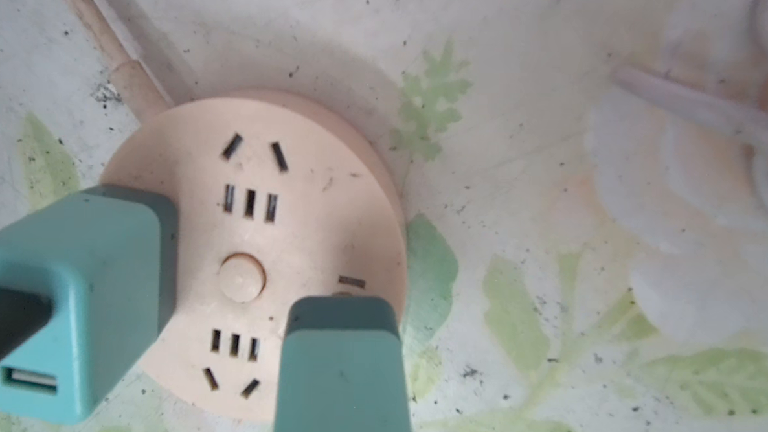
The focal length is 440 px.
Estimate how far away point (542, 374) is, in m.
0.164
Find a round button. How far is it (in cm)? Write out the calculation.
Location: (244, 279)
Edges: (224, 260), (258, 294)
Size in pixels = √((258 - 224)² + (294 - 260)²) = 48 px
Actual size ≈ 1.4 cm
Depth = focal length × actual size / size in pixels = 440 × 1.4 / 48 = 12.8 cm
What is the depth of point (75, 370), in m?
0.092
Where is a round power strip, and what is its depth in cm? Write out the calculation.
Location: (278, 184)
Edges: (177, 272), (403, 225)
Size in pixels = √((403 - 177)² + (272 - 225)²) = 231 px
Actual size ≈ 6.9 cm
Depth = focal length × actual size / size in pixels = 440 × 6.9 / 231 = 13.1 cm
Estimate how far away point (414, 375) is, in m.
0.170
